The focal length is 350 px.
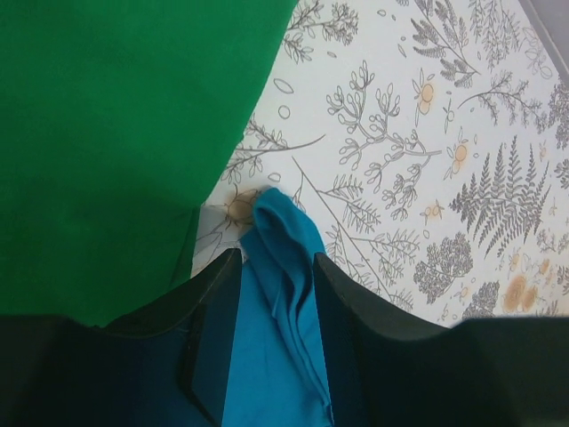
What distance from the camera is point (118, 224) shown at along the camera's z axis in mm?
117

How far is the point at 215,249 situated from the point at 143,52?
86mm

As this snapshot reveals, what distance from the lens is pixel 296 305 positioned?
17.0cm

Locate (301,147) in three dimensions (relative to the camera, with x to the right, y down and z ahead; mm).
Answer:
(12, -34, 172)

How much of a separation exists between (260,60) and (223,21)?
0.018 meters

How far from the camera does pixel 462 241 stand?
270 mm

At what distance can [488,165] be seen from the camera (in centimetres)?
26.3

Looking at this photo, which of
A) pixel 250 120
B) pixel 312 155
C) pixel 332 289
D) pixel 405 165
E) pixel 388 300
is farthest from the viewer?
pixel 388 300

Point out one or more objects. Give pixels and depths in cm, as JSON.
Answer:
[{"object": "green fabric", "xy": [116, 133], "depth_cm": 10.9}]

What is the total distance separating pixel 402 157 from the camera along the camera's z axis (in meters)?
0.211

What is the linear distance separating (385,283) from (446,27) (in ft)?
0.529

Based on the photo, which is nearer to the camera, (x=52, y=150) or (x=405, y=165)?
(x=52, y=150)

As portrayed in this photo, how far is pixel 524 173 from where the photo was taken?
29.5 cm

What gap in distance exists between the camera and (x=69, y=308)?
0.120 metres

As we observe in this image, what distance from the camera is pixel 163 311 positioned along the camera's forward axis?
0.268ft

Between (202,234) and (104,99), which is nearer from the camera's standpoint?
(104,99)

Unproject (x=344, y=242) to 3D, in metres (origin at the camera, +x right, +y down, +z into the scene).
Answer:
(0.039, 0.015, 0.203)

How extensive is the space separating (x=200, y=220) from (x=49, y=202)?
0.199 feet
